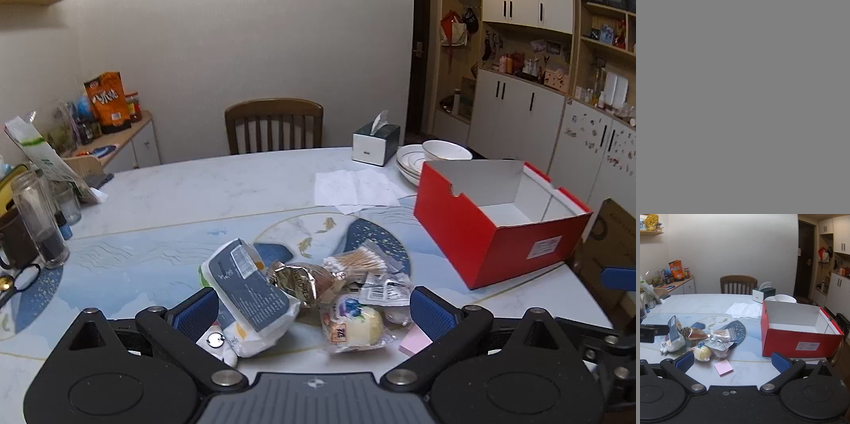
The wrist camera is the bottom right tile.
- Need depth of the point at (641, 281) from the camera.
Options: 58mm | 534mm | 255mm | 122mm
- 534mm
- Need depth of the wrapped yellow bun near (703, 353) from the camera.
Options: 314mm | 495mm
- 314mm
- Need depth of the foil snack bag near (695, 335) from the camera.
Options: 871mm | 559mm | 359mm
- 359mm
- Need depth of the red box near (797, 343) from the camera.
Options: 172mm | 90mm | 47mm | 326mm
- 326mm
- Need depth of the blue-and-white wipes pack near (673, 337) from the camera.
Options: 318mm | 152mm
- 318mm
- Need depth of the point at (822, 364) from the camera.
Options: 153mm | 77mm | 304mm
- 77mm
